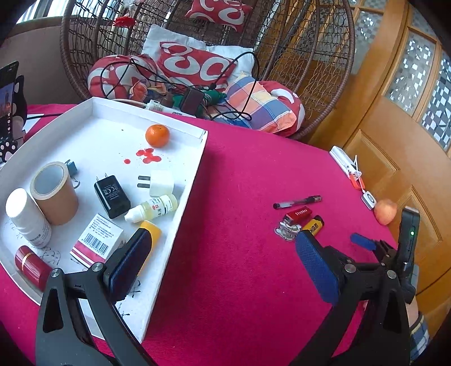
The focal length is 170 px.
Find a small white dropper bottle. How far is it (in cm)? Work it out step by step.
Location: (152, 210)
Opposite edges: (147, 200), (154, 218)
Span in the image = √((154 − 147)² + (218 − 200)²) = 19 px
Real span ≈ 2.0 cm
Depth = focal length × real span / span in the image = 170 × 2.0 / 19 = 17.9 cm
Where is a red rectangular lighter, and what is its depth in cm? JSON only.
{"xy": [298, 212], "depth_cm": 25.0}
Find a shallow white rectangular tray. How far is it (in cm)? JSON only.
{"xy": [180, 213], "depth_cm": 15.8}
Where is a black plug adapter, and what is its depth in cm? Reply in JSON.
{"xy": [111, 196], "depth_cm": 15.6}
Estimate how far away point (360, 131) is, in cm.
52.6
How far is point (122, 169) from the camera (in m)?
0.209
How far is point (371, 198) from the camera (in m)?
0.432
